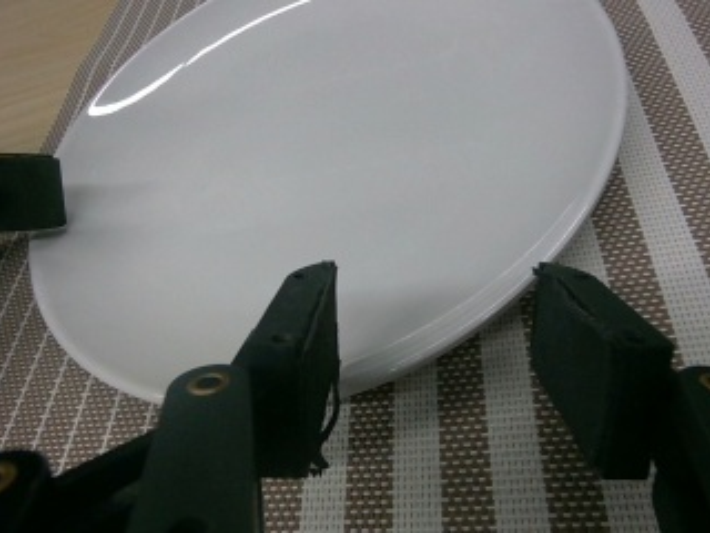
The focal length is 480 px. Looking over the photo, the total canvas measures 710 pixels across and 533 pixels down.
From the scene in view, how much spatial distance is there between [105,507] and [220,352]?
2.25 inches

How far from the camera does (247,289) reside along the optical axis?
0.473 ft

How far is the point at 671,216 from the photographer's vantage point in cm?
12.2

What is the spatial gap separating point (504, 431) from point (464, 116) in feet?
0.330

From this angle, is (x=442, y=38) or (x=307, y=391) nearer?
(x=307, y=391)

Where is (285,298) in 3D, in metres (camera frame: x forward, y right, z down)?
(0.084, -0.012, 0.006)

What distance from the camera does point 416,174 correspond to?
15.2 cm

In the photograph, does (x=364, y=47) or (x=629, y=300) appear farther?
(x=364, y=47)

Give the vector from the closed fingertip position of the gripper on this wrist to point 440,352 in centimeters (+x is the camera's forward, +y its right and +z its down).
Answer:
(-2.1, -0.2, 1.0)

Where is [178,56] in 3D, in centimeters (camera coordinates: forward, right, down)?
(21.9, -7.7, -9.3)

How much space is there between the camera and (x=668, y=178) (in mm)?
128

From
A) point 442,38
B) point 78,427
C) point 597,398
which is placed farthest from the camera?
point 442,38

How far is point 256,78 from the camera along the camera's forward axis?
0.204 meters

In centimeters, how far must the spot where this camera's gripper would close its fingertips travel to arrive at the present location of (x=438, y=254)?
1.5

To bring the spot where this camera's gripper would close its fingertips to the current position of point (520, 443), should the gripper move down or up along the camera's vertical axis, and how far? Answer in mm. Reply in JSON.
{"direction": "down", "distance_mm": 34}

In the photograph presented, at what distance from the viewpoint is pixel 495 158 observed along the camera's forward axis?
0.447ft

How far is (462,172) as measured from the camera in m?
0.141

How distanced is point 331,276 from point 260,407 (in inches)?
1.10

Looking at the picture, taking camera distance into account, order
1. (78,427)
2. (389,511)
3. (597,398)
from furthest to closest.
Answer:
1. (78,427)
2. (389,511)
3. (597,398)

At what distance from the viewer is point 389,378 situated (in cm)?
9.1

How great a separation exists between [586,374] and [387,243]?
0.073m

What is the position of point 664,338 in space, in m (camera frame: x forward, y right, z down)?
(0.064, 0.043, 0.010)

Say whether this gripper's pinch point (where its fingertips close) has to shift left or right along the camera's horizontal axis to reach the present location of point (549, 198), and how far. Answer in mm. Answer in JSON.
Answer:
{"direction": "right", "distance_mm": 28}

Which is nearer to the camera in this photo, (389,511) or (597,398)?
(597,398)

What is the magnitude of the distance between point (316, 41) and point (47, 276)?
134mm

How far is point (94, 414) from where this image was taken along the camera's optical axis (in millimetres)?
151

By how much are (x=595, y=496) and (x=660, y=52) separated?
141mm
